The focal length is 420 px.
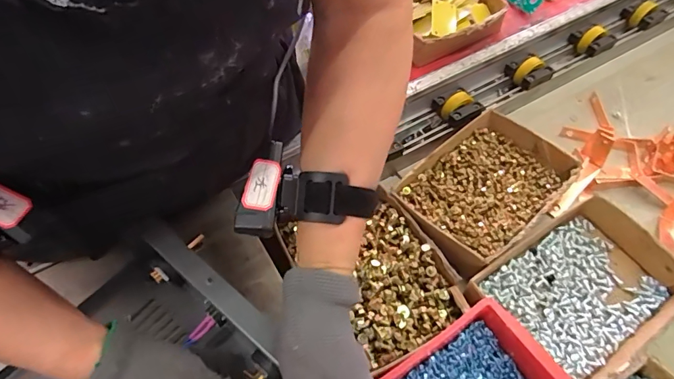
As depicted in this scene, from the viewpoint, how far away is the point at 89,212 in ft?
1.10

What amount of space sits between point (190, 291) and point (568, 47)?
70.7cm

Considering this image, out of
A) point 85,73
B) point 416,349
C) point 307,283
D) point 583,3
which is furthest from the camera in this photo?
point 583,3

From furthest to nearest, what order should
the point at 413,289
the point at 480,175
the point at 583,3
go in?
the point at 583,3
the point at 480,175
the point at 413,289

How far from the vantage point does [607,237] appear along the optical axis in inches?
20.74

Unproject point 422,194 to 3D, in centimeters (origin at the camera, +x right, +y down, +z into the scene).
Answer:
(11.1, 0.6, 54.0)

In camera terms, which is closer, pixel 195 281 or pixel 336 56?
pixel 336 56

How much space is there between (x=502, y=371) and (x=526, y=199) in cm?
22.2

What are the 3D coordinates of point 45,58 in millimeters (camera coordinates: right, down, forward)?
(-123, -55, 177)

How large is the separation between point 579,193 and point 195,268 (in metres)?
0.51

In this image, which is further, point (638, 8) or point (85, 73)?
point (638, 8)

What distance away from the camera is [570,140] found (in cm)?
63.2

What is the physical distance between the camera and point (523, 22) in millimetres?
692

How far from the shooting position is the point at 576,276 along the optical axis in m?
0.50

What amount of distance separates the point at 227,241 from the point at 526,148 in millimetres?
426

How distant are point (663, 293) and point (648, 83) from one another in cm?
41.0

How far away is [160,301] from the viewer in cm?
40.6

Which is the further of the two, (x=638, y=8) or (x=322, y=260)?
(x=638, y=8)

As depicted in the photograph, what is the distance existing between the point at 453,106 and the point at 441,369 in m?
0.36

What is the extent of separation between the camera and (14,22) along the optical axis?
162mm

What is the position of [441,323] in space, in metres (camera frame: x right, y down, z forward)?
(0.111, 0.143, 0.446)

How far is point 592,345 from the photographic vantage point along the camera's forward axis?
45.0 cm

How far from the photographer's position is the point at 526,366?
42.2cm
